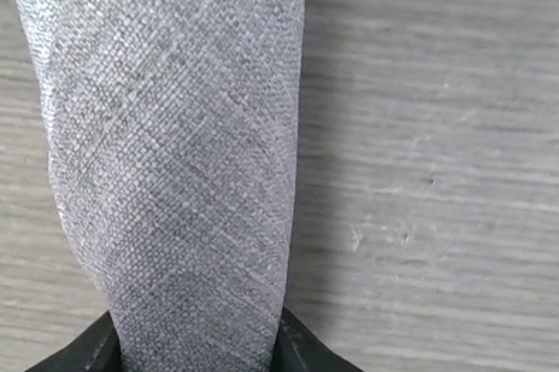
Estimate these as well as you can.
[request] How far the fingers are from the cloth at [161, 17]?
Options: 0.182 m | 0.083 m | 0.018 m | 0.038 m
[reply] 0.083 m
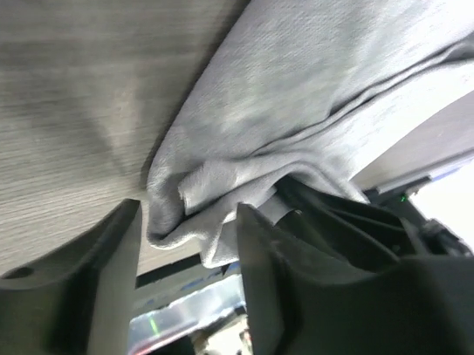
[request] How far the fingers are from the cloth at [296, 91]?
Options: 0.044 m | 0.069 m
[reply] 0.069 m
